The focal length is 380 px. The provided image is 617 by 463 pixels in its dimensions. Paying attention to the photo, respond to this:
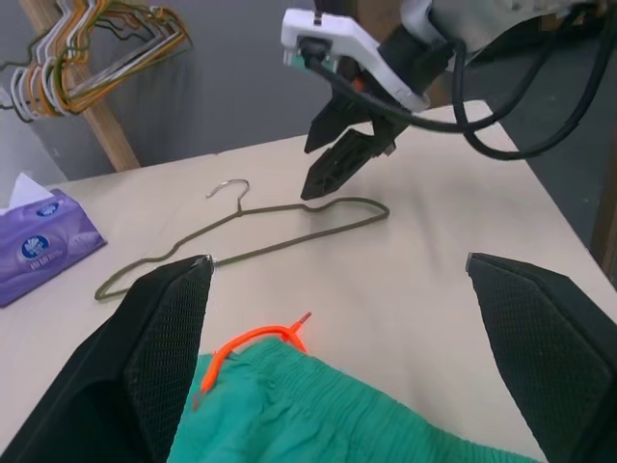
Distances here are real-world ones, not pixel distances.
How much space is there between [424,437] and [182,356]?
0.122m

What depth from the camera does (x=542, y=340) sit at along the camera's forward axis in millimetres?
72

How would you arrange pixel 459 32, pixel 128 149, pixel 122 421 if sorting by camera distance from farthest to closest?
pixel 128 149
pixel 459 32
pixel 122 421

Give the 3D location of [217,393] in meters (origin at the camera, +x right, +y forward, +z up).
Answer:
(-0.048, 0.201, -0.085)

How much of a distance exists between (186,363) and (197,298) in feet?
0.051

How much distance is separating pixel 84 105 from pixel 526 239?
55.0cm

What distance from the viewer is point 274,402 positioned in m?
0.192

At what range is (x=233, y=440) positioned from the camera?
0.173 m

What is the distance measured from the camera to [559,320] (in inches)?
2.66

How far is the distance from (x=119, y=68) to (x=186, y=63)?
0.131 meters

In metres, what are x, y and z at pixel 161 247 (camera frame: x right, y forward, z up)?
(-0.153, 0.395, -0.015)

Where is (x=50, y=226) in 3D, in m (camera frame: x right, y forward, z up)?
(-0.278, 0.406, 0.007)

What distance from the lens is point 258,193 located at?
43.1cm

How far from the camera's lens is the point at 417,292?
0.785 ft

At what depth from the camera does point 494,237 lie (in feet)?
0.860

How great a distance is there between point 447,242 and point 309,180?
13.2 centimetres

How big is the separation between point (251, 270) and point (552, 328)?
260 mm

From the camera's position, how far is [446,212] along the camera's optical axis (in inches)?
11.63

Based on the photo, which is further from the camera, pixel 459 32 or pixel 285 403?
pixel 459 32

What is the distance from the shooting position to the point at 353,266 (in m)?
0.276

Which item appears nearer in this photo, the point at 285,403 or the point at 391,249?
the point at 285,403

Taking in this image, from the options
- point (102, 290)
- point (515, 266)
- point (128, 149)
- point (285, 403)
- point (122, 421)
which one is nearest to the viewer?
point (122, 421)

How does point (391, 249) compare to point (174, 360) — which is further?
point (391, 249)
